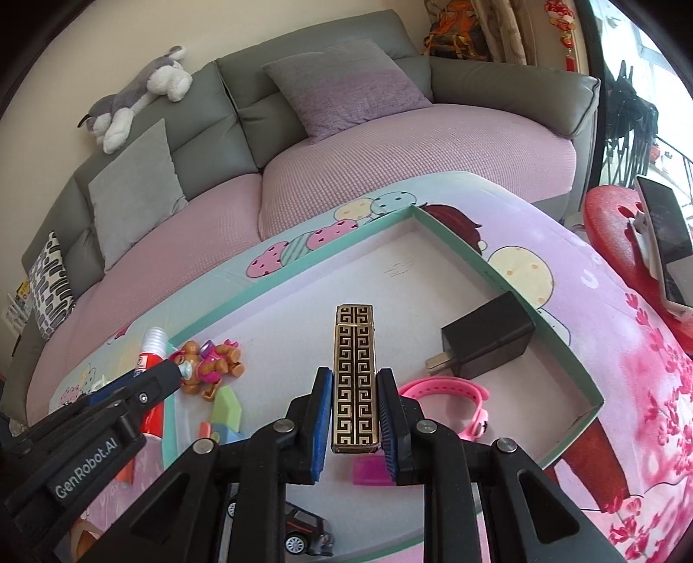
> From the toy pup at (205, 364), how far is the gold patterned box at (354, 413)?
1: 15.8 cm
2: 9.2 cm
1
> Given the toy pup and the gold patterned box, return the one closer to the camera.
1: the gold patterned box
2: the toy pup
1
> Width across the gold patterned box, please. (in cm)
1.7 cm
